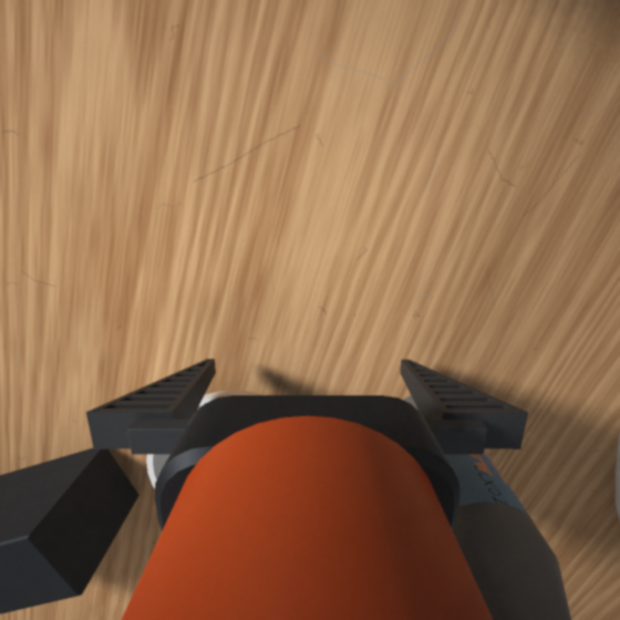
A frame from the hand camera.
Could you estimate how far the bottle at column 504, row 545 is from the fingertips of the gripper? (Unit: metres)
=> 0.097 metres.
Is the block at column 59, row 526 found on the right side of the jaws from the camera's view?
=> no
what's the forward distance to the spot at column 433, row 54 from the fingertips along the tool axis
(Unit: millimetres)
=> Roughly 6 millimetres ahead of the tips.
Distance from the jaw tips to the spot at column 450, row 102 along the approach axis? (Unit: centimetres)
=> Approx. 0.7 centimetres.
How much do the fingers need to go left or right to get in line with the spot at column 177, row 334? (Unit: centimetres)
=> Close to 6.9 centimetres left.
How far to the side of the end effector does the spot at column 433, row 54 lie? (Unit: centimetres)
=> That's 5.0 centimetres right.
